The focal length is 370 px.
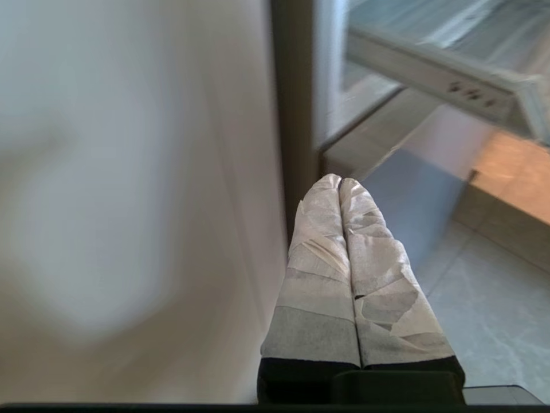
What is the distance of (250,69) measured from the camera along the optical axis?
0.937ft

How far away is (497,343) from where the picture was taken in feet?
3.216

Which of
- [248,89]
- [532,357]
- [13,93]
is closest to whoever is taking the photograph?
[13,93]

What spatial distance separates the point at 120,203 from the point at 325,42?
208mm

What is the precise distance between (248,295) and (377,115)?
27.7 centimetres

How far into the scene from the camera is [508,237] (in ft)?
3.883

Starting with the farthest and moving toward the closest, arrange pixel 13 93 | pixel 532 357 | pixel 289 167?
pixel 532 357, pixel 289 167, pixel 13 93

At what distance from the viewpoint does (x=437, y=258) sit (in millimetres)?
1157

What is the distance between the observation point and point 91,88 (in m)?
0.205

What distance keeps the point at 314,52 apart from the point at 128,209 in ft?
0.639

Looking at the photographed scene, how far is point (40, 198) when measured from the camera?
21.5 cm

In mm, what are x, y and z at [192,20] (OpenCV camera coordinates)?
(-49, -112, 227)

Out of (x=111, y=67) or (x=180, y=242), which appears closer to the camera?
(x=111, y=67)

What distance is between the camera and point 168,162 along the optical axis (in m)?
0.270

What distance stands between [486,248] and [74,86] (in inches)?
50.28

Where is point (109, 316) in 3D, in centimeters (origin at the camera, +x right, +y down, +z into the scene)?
(-13.0, 8.7, 30.2)

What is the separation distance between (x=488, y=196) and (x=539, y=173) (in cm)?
26.4

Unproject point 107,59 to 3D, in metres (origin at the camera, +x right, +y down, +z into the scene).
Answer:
(-0.087, -0.078, 0.203)

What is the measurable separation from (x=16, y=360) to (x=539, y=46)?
606 millimetres

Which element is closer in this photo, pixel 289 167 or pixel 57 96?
pixel 57 96

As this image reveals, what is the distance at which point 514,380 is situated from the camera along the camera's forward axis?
92.5 centimetres

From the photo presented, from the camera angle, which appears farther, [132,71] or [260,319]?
[260,319]

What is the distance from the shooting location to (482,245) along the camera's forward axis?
1173mm
